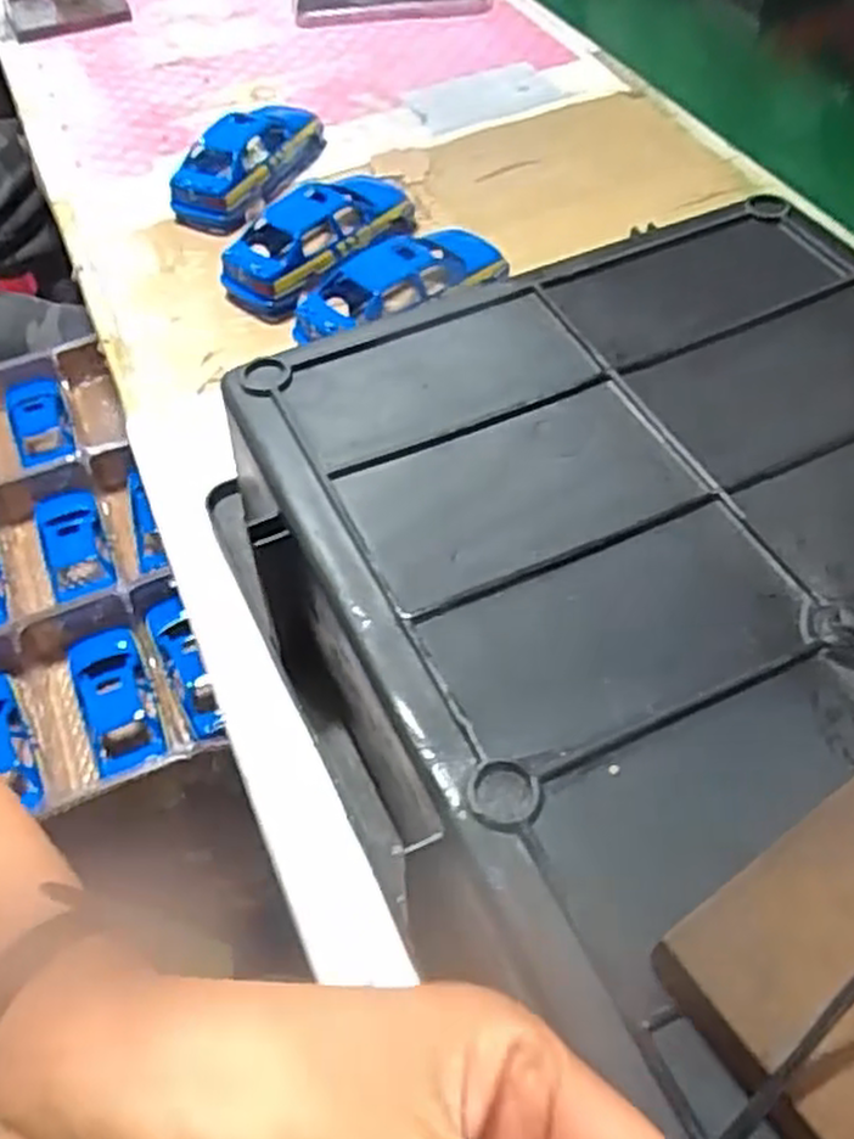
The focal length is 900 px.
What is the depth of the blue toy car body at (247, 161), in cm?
60.5
